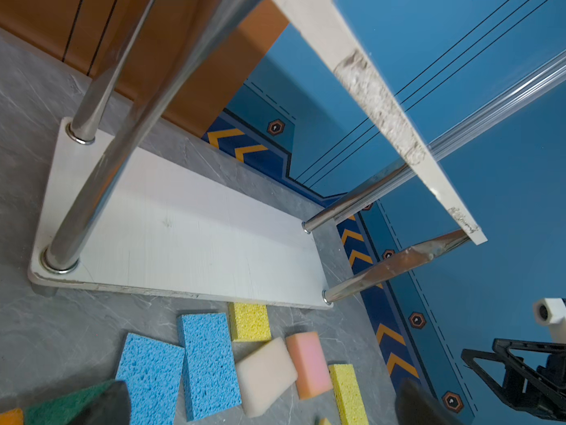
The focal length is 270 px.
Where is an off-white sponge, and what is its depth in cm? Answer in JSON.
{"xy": [267, 375], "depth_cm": 41.9}
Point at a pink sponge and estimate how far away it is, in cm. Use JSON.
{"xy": [313, 382], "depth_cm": 48.0}
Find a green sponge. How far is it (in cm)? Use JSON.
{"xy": [50, 415], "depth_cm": 23.7}
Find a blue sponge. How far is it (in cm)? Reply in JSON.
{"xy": [213, 395], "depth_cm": 35.6}
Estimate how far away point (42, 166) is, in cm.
34.9
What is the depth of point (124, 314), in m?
0.339
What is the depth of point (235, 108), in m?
0.611
